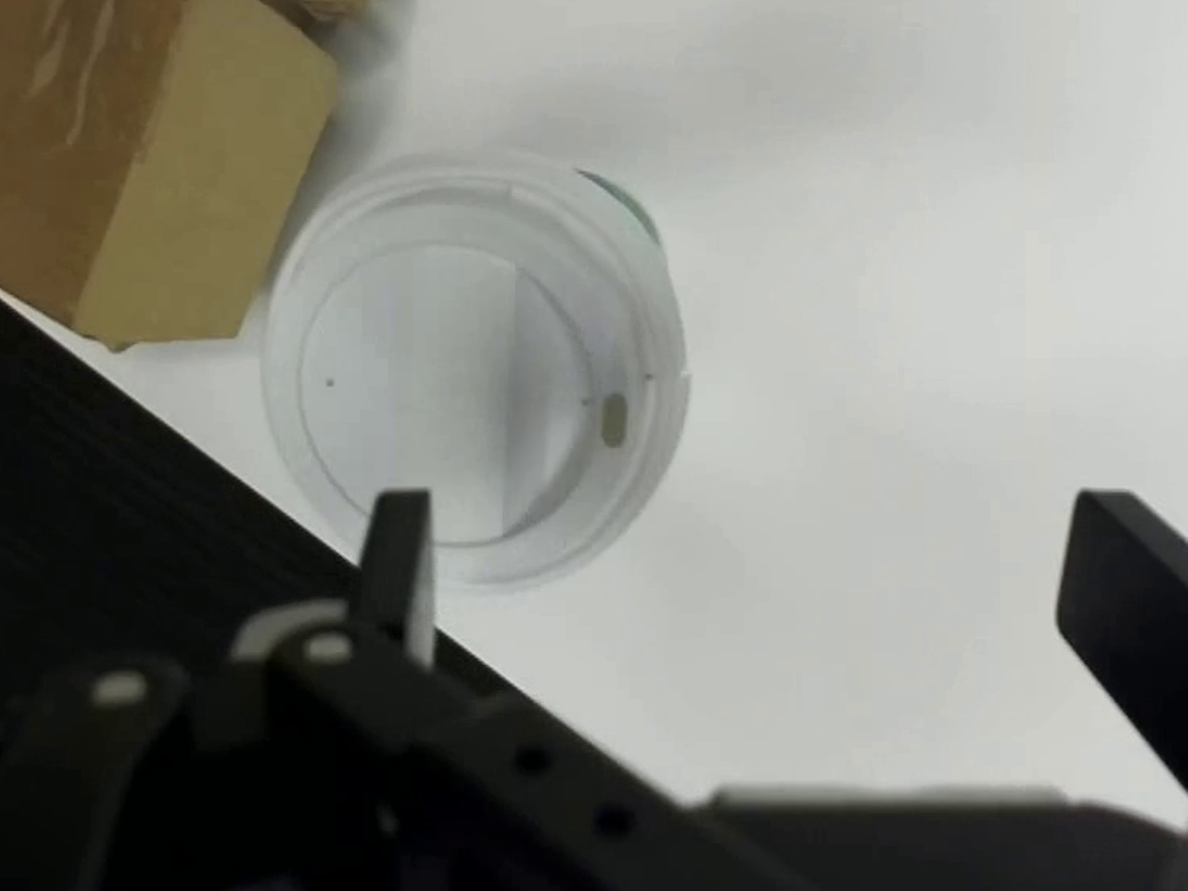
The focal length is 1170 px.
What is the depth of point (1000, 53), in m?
0.300
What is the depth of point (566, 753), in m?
0.092
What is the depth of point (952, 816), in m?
0.094
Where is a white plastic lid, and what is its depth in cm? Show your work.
Location: (475, 330)
Edge pixels: (476, 157), (476, 584)
Size in the image = 584 - 157 = 427 px
Real size ≈ 8.8 cm
Distance = focal length · real size / size in the image = 1170 · 8.8 / 427 = 24.1 cm
